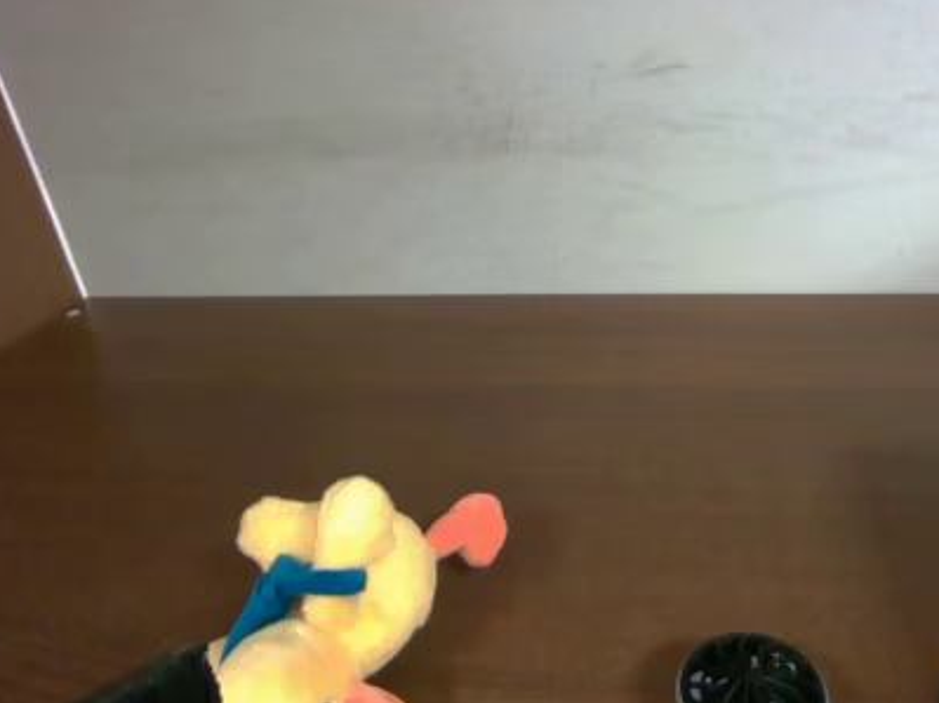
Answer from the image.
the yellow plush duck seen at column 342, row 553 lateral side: left
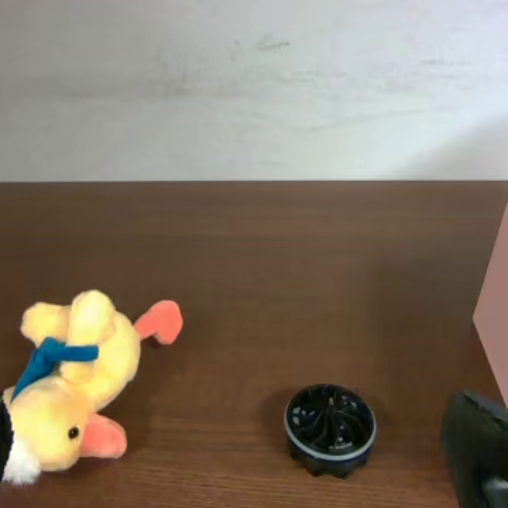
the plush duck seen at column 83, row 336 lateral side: left
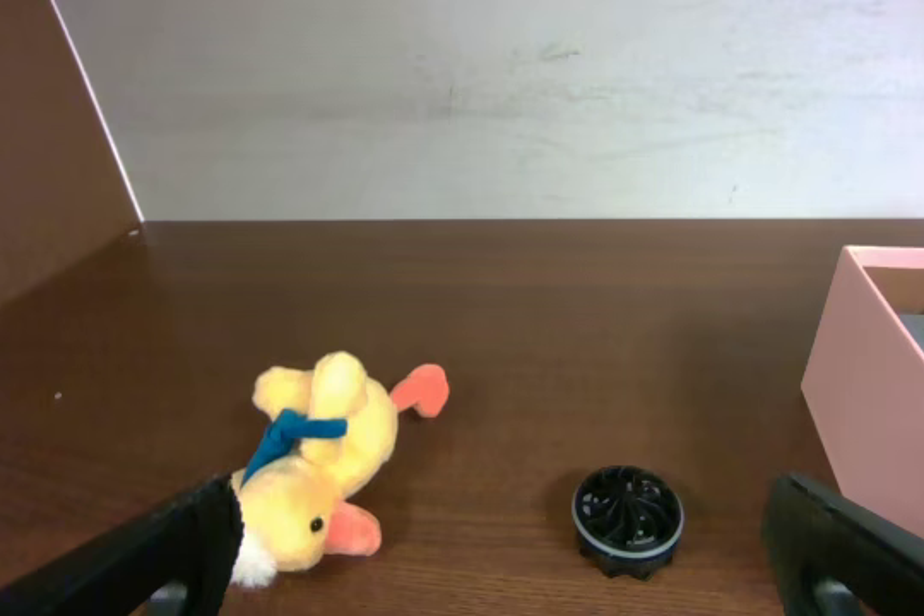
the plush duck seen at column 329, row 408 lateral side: left
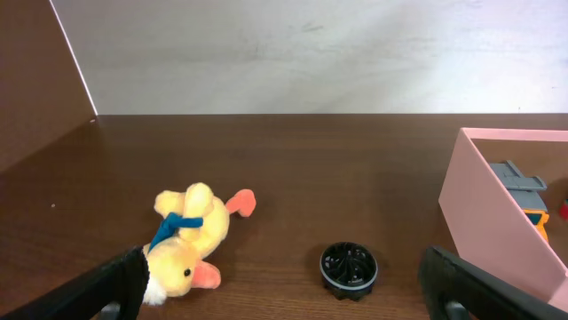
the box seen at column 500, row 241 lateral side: right
